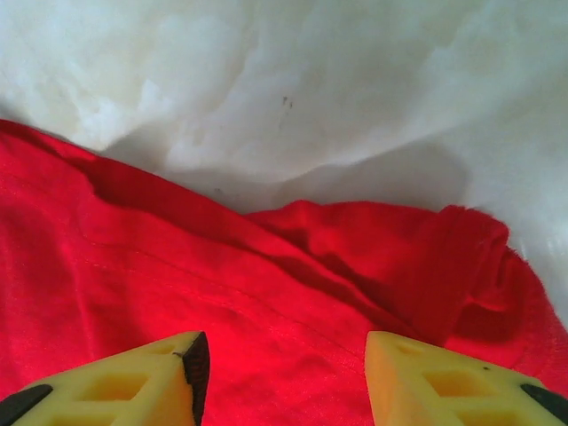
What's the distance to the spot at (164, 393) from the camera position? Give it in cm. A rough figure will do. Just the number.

6

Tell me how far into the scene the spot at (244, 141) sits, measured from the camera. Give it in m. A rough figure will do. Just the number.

0.11

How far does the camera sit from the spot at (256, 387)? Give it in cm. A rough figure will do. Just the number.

13

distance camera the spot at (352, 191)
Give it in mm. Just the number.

112

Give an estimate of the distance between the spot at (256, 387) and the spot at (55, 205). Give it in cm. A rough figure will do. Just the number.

10

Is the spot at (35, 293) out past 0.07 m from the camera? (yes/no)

yes

